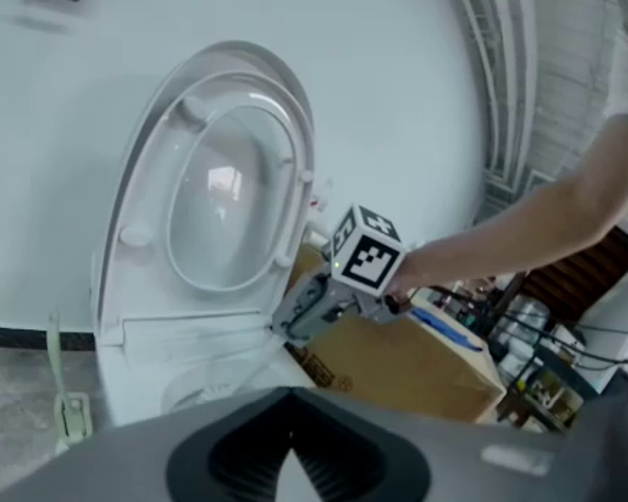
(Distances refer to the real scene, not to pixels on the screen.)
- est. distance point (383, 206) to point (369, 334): 102cm.
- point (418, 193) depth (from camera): 154cm.
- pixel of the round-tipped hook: Round-tipped hook not found.
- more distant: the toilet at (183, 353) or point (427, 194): Point (427, 194).
